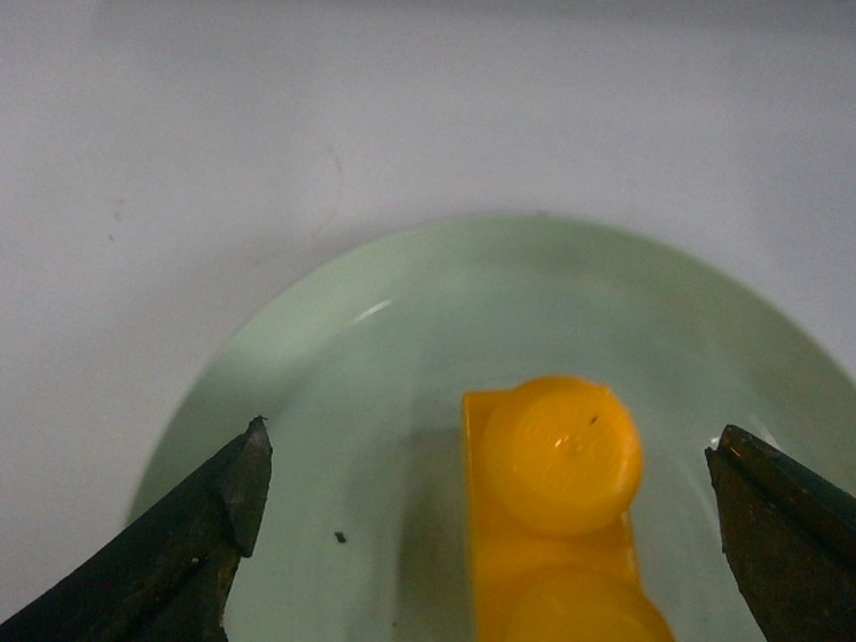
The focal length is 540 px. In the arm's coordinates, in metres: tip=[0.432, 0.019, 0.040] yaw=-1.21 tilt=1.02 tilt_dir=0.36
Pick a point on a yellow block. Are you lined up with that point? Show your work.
Yellow block: pixel (555, 508)
Spot straight below the gripper: (486, 454)
Offset right in the image: about 0.011 m
Offset up in the image: about -0.011 m
Image right, in the arm's axes = (cos(yaw), sin(yaw)) = (cos(-1.21), sin(-1.21)) = (0.353, -0.936)
Image up, in the arm's axes = (-sin(yaw), cos(yaw)) = (0.936, 0.353)
Move = offset right * image right + offset up * image up = 0.011 * (0.353, -0.936) + (-0.011) * (0.936, 0.353) = (-0.006, -0.014) m
Target = tip + move = (0.432, 0.019) + (-0.006, -0.014) = (0.426, 0.005) m
Distance to move = sqrt((-0.006)^2 + (-0.014)^2) = 0.015 m
Lined up (within 0.02 m)? 0.015 < 0.02, so yes
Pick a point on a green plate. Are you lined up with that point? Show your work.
Green plate: pixel (336, 388)
Spot straight below the gripper: (486, 454)
Offset right in the image: about -0.036 m
Offset up in the image: about 0.027 m
Image right, in the arm's axes = (cos(yaw), sin(yaw)) = (cos(-1.21), sin(-1.21)) = (0.353, -0.936)
Image up, in the arm's axes = (-sin(yaw), cos(yaw)) = (0.936, 0.353)
Move = offset right * image right + offset up * image up = -0.036 * (0.353, -0.936) + 0.027 * (0.936, 0.353) = (0.013, 0.043) m
Target = tip + move = (0.432, 0.019) + (0.013, 0.043) = (0.445, 0.062) m
Distance to move = sqrt(0.013^2 + 0.043^2) = 0.045 m
Lined up (within 0.02 m)? 0.045 >= 0.02, so no
